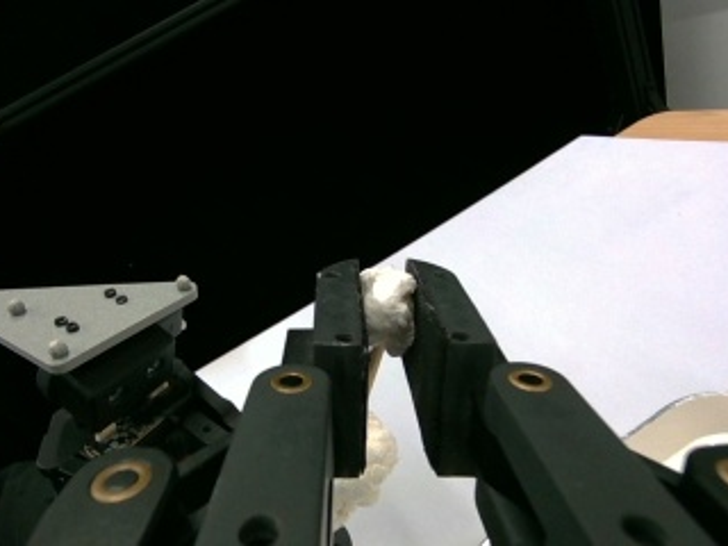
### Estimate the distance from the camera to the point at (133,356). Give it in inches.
about 6.7 inches

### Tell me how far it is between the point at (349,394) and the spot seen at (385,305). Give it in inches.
about 1.0 inches

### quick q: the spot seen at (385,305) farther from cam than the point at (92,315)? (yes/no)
no

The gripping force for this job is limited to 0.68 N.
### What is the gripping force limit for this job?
The gripping force limit for this job is 0.68 N.

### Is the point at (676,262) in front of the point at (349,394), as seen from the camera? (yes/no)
no

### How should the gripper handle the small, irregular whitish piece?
It should hold the piece with light, steady pressure so that it is neither crushed nor dropped.

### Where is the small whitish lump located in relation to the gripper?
The small whitish lump is held between the two black fingertips of the gripper.

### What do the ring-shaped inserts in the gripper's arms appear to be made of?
The ring-shaped inserts appear to be made of a brass-coloured metal.

